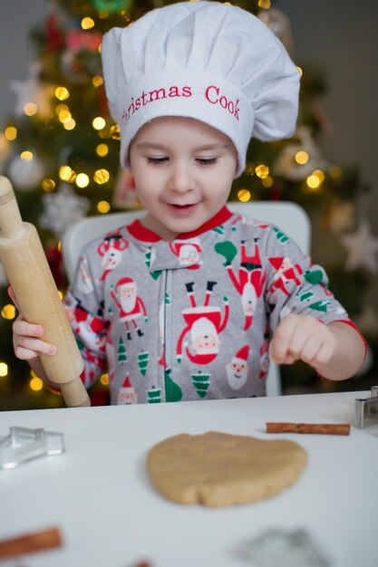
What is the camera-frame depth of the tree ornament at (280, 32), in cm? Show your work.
Opposite edges: (258, 12), (293, 54)
Real span across the view ≈ 19.0 cm
Span in pixels = sqrt((293 - 258)^2 + (54 - 12)^2) = 55 px
Focal length ≈ 640 px
Depth = focal length * real span / span in pixels = 640 * 19.0 / 55 = 221.1 cm
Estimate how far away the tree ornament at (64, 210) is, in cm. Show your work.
Opposite edges: (41, 228), (79, 195)
Real span across the view ≈ 16.9 cm
Span in pixels = sqrt((79 - 41)^2 + (228 - 195)^2) = 50 px
Depth = focal length * real span / span in pixels = 640 * 16.9 / 50 = 216.3 cm
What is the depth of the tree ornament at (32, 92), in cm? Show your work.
Opposite edges: (32, 61), (42, 115)
Real span across the view ≈ 19.8 cm
Span in pixels = sqrt((42 - 32)^2 + (115 - 61)^2) = 55 px
Depth = focal length * real span / span in pixels = 640 * 19.8 / 55 = 230.4 cm
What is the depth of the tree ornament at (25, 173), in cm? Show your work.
Opposite edges: (7, 173), (44, 173)
Real span across the view ≈ 12.9 cm
Span in pixels = 44 - 7 = 37 px
Depth = focal length * real span / span in pixels = 640 * 12.9 / 37 = 223.1 cm
